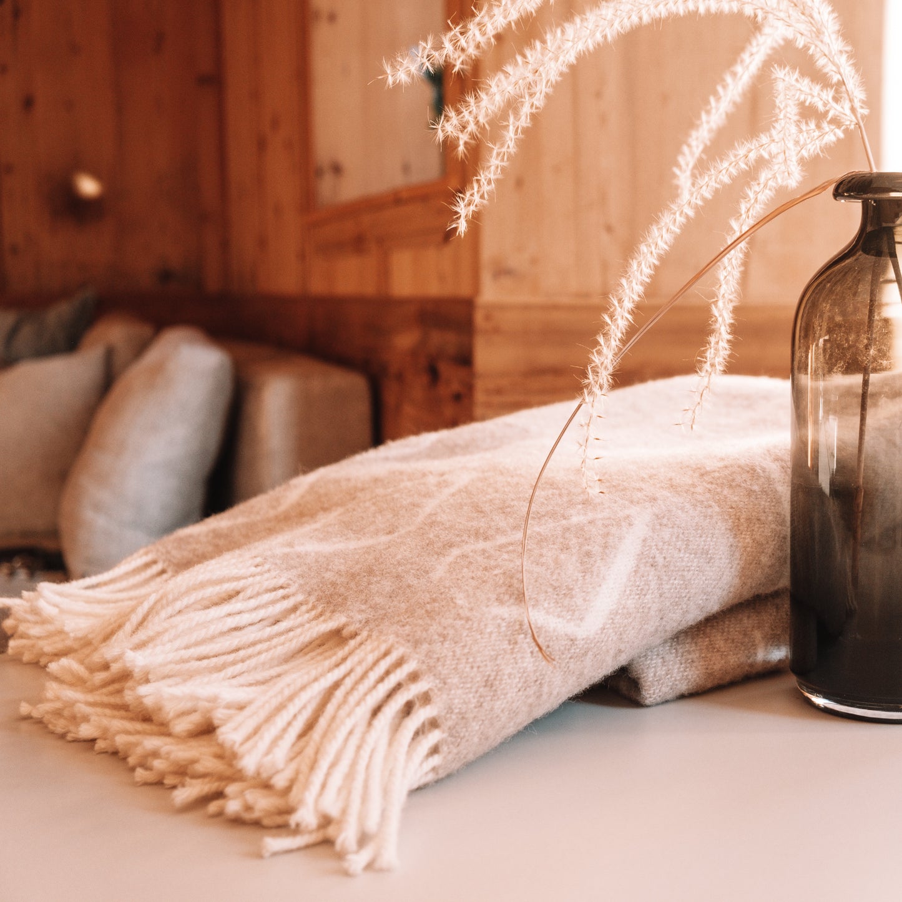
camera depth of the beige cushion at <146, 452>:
215.5 centimetres
